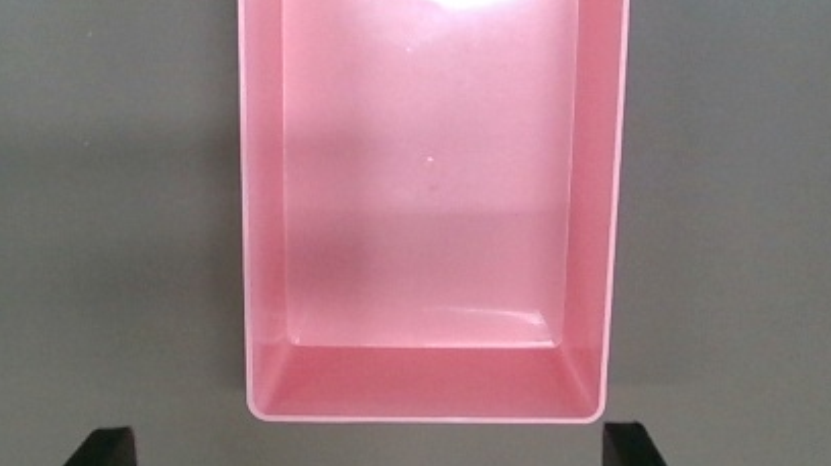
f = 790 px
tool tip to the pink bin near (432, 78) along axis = 0.44 m
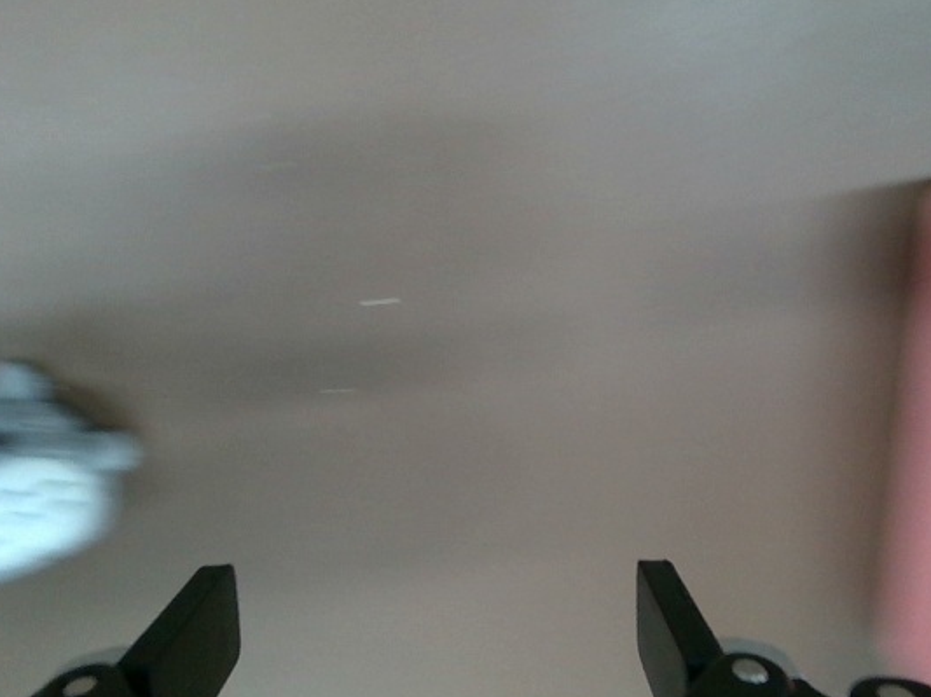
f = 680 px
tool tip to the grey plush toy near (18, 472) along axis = 0.20 m
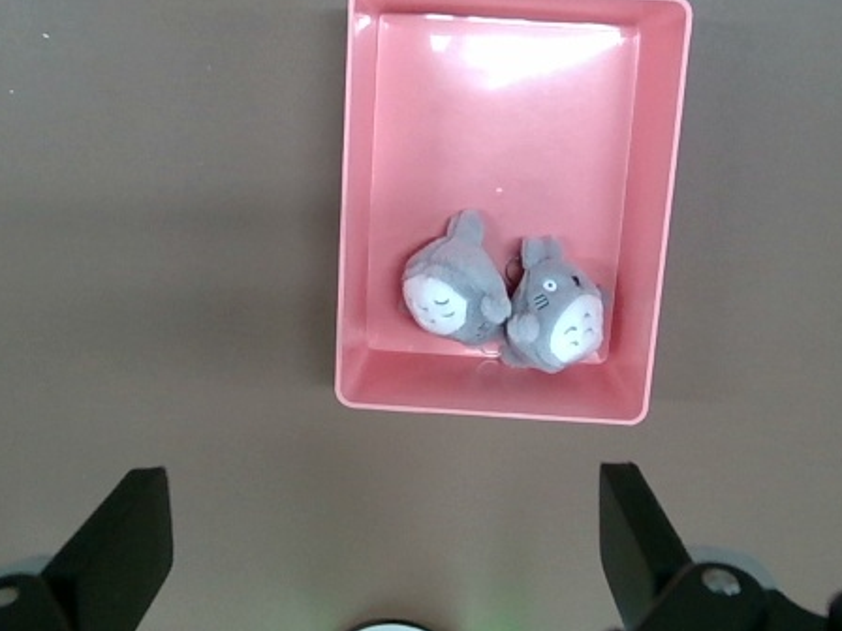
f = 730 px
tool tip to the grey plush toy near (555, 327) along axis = 0.40 m
